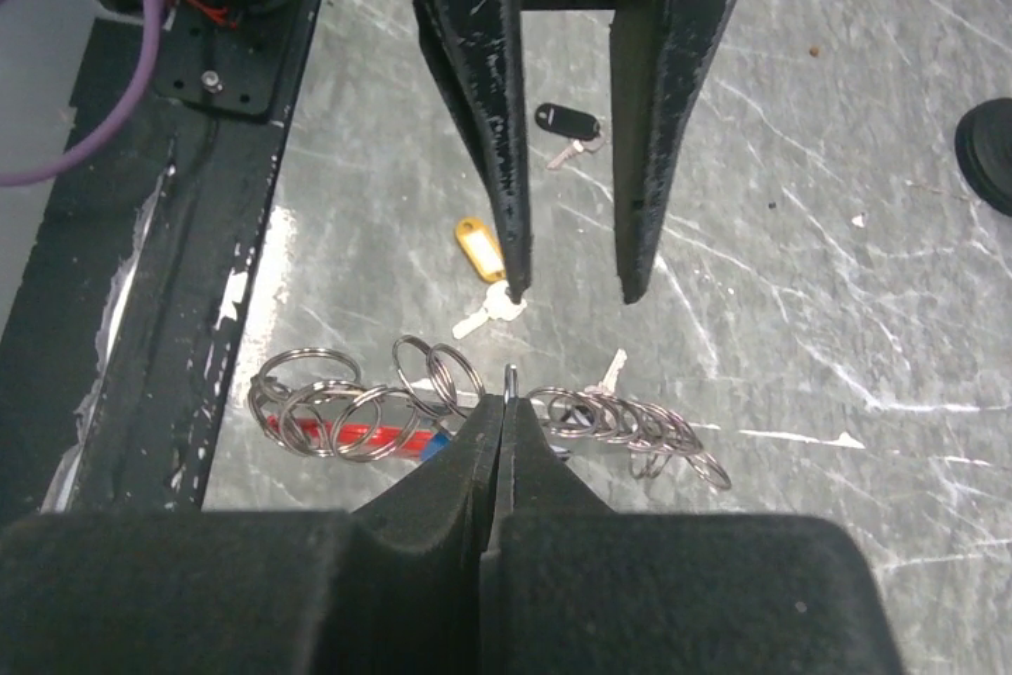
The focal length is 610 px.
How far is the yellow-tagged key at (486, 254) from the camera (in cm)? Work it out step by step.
Real size ≈ 4.8 cm
Opposite edges: (464, 219), (501, 278)
Size in pixels = √((501 − 464)² + (278 − 219)²) = 70 px
Depth = focal length × real size ÷ size in pixels = 610 × 4.8 ÷ 70 = 41.8 cm
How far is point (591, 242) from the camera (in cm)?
43.1
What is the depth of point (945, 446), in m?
0.456
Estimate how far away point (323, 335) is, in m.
0.378
